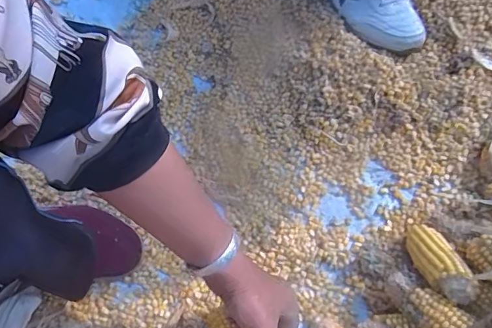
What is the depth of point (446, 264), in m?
0.503
